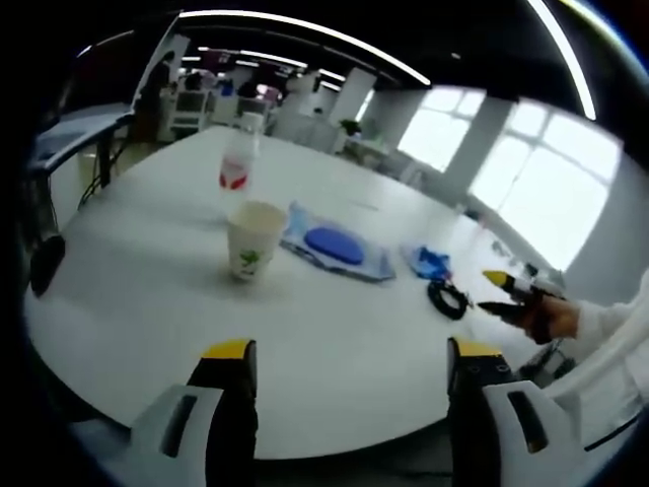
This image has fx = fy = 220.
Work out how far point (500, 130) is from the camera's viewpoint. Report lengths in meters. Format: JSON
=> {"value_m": 2.07}
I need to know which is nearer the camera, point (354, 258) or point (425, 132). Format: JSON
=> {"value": "point (354, 258)"}
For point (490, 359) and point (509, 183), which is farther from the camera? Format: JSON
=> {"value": "point (509, 183)"}
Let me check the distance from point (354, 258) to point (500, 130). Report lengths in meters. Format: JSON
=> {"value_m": 3.18}
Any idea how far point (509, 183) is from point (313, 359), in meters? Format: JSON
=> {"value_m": 2.89}
